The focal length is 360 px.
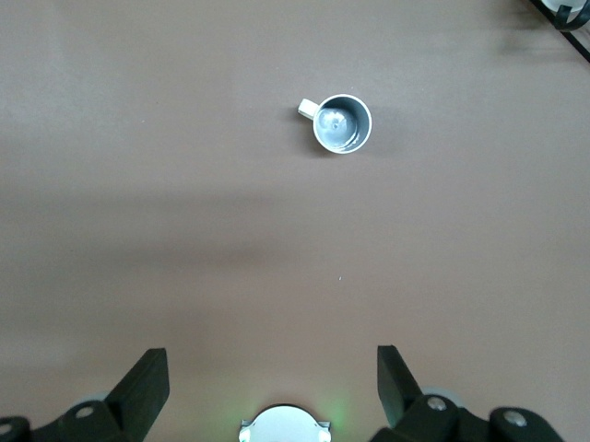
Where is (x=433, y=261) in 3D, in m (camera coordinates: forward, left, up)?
(0.647, -0.248, -0.072)

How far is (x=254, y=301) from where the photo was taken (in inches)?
26.27

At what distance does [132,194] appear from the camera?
24.54 inches

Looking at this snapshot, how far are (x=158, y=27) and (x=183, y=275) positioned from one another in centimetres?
42.0

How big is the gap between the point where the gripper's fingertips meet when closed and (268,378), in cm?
59.8

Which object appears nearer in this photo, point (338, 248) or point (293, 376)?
point (338, 248)

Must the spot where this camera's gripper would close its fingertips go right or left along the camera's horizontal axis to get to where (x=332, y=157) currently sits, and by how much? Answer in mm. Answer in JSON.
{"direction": "right", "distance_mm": 70}

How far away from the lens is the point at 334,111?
578 mm

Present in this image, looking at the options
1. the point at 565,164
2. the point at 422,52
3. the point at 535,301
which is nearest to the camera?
the point at 422,52

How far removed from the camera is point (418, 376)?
0.701m

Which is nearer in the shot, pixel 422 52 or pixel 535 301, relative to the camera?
pixel 422 52

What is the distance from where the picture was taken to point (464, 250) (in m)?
0.641

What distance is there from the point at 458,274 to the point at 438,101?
0.310m

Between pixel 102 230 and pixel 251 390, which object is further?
pixel 251 390

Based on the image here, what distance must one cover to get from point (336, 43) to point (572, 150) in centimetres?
43.9

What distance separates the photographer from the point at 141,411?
12.5cm

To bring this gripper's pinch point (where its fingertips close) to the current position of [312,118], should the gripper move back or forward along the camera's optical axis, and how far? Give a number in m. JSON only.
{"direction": "forward", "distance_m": 0.396}

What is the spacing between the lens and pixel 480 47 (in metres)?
0.563

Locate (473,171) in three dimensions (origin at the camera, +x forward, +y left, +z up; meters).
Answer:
(0.609, -0.302, 0.087)

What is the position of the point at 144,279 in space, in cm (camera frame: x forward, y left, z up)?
(65.9, 28.4, -10.6)

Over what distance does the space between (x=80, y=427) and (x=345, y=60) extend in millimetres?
586

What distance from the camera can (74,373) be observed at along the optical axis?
2.317 ft

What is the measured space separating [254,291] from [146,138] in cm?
32.9

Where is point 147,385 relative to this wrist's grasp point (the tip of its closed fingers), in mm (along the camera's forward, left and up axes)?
(-35, 44, 0)

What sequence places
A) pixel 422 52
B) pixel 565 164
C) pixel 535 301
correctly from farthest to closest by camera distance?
1. pixel 535 301
2. pixel 565 164
3. pixel 422 52

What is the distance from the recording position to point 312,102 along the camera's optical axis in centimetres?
55.6

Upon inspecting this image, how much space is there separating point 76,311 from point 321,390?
0.499 metres
